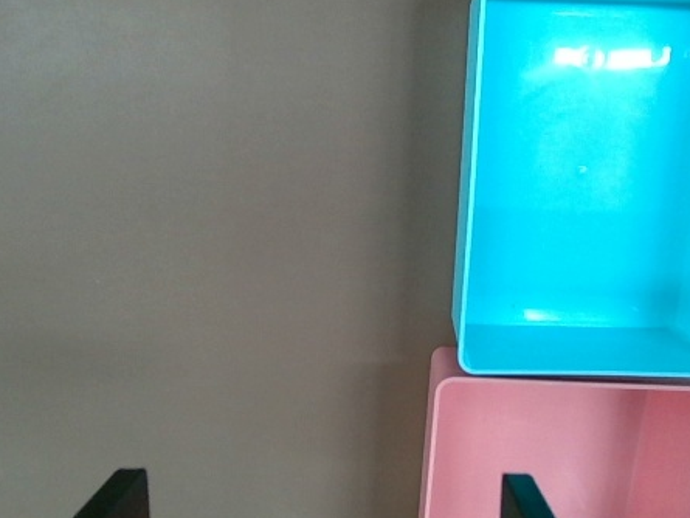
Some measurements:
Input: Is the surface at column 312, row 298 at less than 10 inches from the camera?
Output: No.
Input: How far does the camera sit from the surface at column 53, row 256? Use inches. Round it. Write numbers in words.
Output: Twenty-two inches.
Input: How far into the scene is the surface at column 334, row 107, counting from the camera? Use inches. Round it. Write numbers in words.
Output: Twenty-one inches.
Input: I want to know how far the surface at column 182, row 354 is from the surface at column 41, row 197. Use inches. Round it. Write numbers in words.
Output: Eight inches.
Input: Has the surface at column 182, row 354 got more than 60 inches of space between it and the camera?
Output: No.
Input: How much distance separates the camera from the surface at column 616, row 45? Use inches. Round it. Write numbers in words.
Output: Twenty inches.
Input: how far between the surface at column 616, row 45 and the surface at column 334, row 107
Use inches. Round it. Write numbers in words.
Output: Ten inches.
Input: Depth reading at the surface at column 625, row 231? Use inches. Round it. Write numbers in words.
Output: Twenty-two inches.
